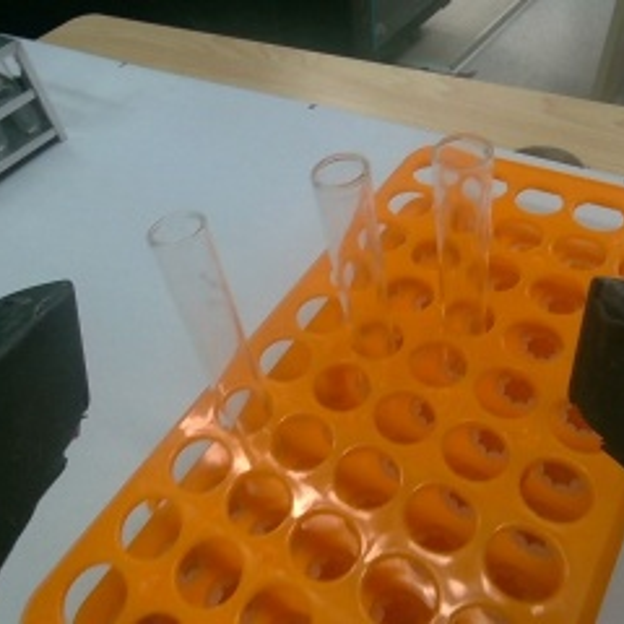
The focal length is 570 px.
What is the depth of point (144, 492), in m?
0.169
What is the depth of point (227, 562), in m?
0.152
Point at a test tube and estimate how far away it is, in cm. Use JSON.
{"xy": [339, 172], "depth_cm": 14.7}
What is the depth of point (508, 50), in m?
1.746
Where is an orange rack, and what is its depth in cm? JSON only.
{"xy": [393, 490], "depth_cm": 15.9}
